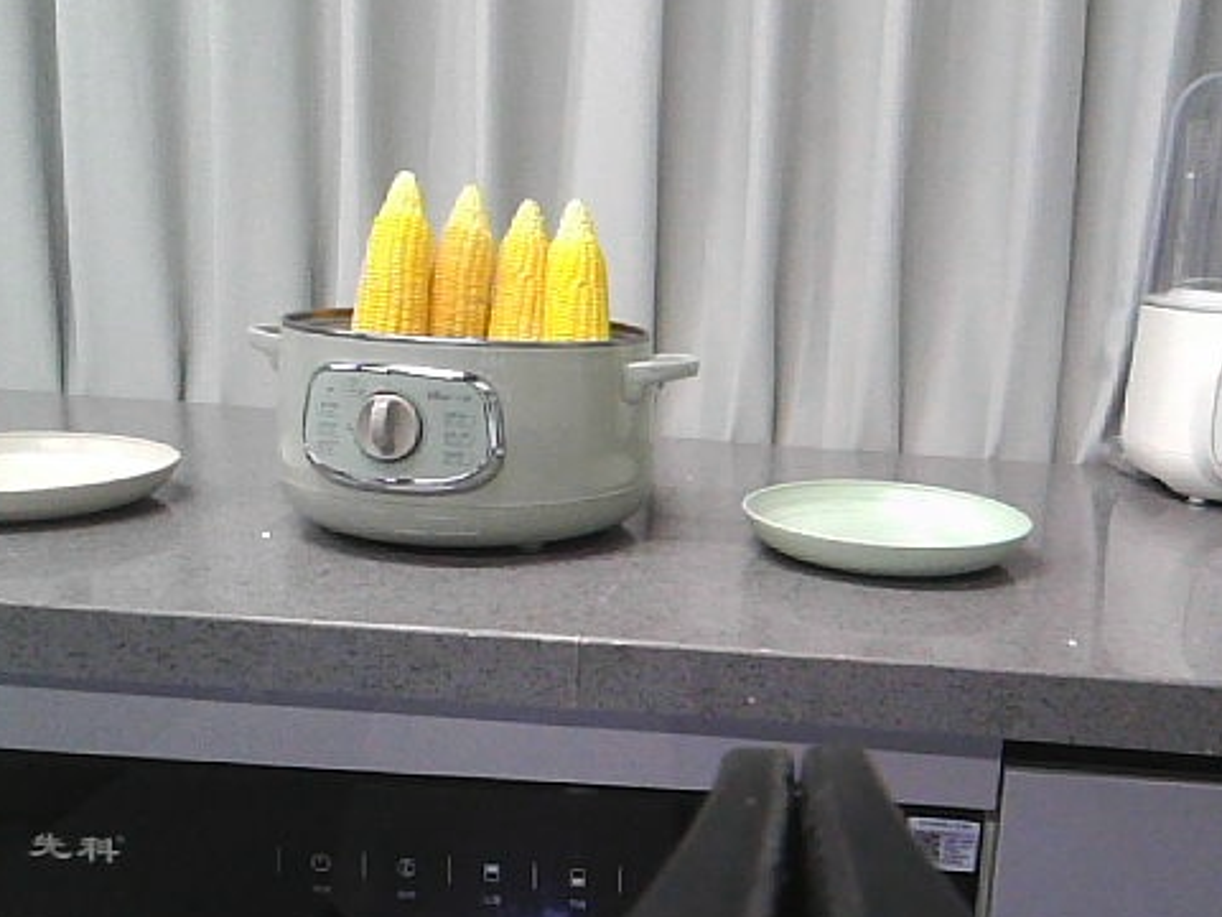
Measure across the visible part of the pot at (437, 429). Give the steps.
Actual size ~ 22.7 cm
Endpoints: (278, 421), (650, 441)
Size in pixels = sqrt((650 - 278)**2 + (441 - 421)**2) = 373 px
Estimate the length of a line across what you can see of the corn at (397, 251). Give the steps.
Actual size ~ 4.1 cm
Endpoints: (368, 250), (431, 254)
Size in pixels = sqrt((431 - 368)**2 + (254 - 250)**2) = 63 px
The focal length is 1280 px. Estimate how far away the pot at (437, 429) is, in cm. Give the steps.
Distance = focal length * actual size / size in pixels = 1280 * 22.7 / 373 = 77.9 cm
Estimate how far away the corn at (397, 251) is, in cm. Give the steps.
Distance = focal length * actual size / size in pixels = 1280 * 4.1 / 63 = 83.3 cm
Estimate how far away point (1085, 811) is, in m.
0.686
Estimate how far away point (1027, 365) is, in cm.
125.2
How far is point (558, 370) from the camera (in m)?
0.767
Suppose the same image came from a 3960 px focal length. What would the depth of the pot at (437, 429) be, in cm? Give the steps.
Distance = focal length * actual size / size in pixels = 3960 * 22.7 / 373 = 241.0 cm
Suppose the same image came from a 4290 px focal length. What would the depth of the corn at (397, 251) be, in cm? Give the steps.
Distance = focal length * actual size / size in pixels = 4290 * 4.1 / 63 = 279.2 cm
